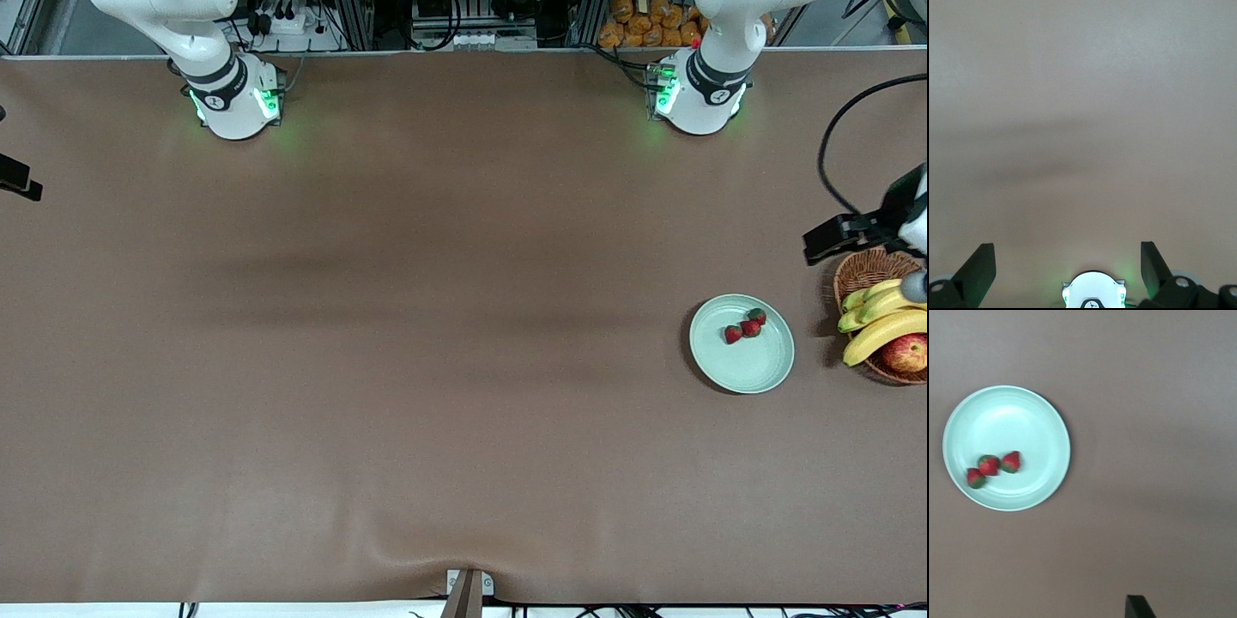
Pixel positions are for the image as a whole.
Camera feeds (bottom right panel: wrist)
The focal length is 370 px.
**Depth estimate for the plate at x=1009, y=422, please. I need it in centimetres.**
58.2

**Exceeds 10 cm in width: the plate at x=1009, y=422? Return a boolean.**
true

